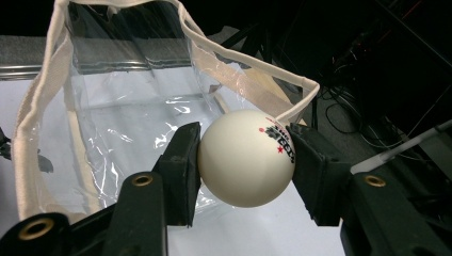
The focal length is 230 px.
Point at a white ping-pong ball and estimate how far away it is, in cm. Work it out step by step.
Location: (245, 149)
Opposite edges: (246, 110), (246, 206)
Size in pixels = 206 − 110 = 96 px
Physical size ≈ 3.6 cm
Depth = focal length × physical size ÷ size in pixels = 230 × 3.6 ÷ 96 = 8.6 cm
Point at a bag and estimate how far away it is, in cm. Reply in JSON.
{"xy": [135, 78], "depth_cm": 40.6}
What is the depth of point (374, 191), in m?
0.062
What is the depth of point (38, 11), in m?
1.207
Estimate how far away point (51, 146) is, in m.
0.302
